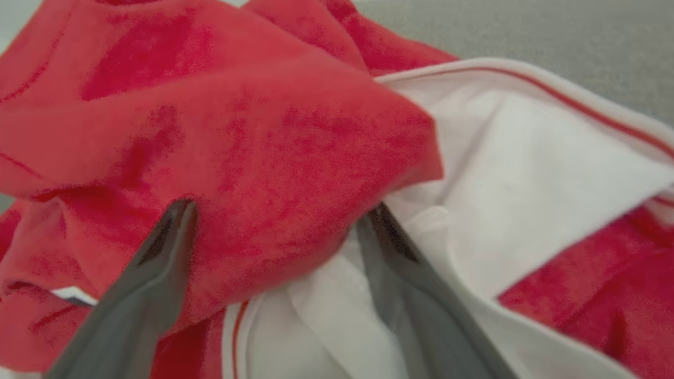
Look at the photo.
Nearer to camera: the surface at column 617, row 309, or the surface at column 489, row 46? Use a full sentence.
Between the surface at column 617, row 309 and the surface at column 489, row 46, the one more in the foreground is the surface at column 617, row 309.
How do the surface at column 567, row 38 and the surface at column 266, row 183 compare, which is closer to the camera? Use a full sentence.
Depth-wise, of the surface at column 567, row 38 and the surface at column 266, row 183, the nearer is the surface at column 266, row 183.
Please determine how far apart the surface at column 489, row 46 and the surface at column 266, row 213 are. Measure in inches. Use a full sentence.
The Euclidean distance from the surface at column 489, row 46 to the surface at column 266, row 213 measures 7 inches.
Please compute the straight-line distance between the surface at column 266, row 183 and the surface at column 567, row 38. Measure in inches. Use a full sentence.
The Euclidean distance from the surface at column 266, row 183 to the surface at column 567, row 38 measures 7 inches.
How far apart are the surface at column 617, row 309 and the surface at column 14, row 152 in real space, point to point? Measure in inches. Use a full sentence.
Taking depth into account, the surface at column 617, row 309 and the surface at column 14, row 152 are 6 inches apart.
